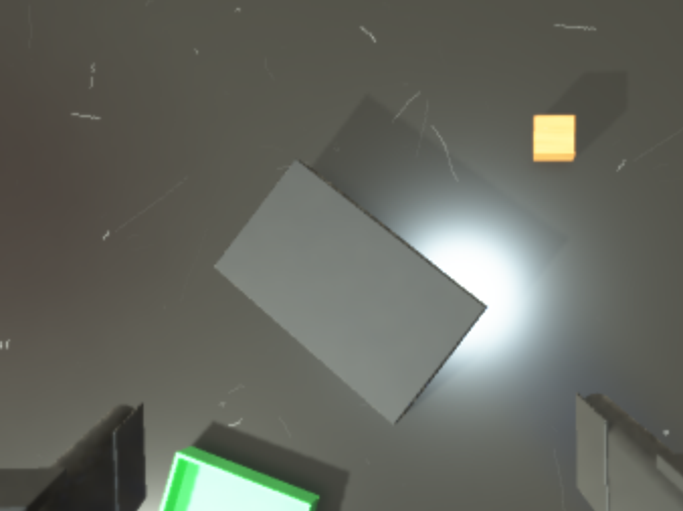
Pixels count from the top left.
true distance the tray at column 229, row 495 to the cube at column 554, row 138: 0.346 m.
range offset point column 3, row 360 behind the box at column 350, row 289: 0.114 m.
measured depth of the tray at column 229, row 495: 0.516 m.
farther item, point column 186, row 402 vs the cube at column 554, row 138: Point column 186, row 402.
estimated depth of point column 289, row 449: 0.509 m.
